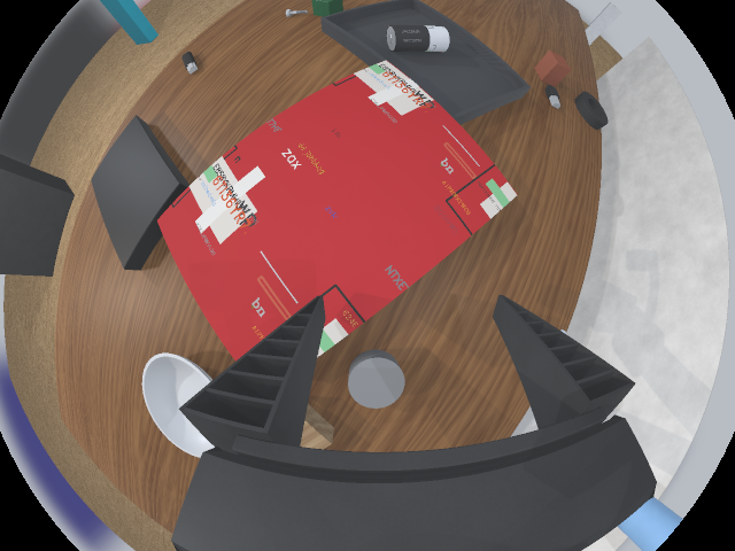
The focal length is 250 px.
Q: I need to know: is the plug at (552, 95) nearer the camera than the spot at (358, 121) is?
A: no
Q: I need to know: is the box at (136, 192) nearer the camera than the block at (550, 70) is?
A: yes
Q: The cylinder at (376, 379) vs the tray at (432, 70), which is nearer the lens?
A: the cylinder
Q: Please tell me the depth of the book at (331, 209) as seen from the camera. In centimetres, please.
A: about 15.4 centimetres
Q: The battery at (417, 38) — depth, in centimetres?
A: about 16.6 centimetres
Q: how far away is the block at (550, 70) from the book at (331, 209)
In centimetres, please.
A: about 34.4 centimetres
